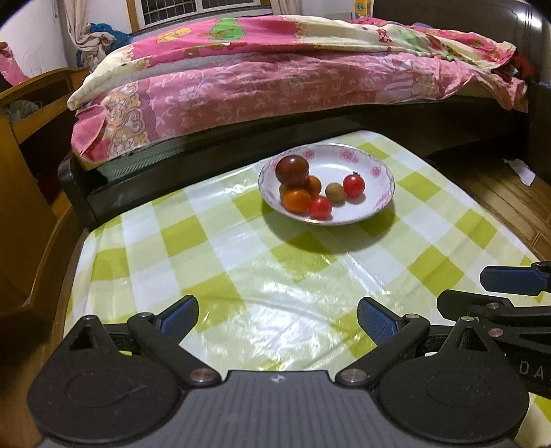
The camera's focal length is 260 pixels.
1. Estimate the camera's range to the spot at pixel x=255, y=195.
~36.2 centimetres.
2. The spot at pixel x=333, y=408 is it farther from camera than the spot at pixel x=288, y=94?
No.
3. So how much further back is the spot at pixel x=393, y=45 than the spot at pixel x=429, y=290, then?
~20.9 centimetres.
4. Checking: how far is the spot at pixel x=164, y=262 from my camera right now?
~28.7 centimetres.
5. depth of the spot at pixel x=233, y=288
~25.9 centimetres.
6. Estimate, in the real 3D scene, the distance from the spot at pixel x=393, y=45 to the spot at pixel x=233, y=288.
~63.9 centimetres.
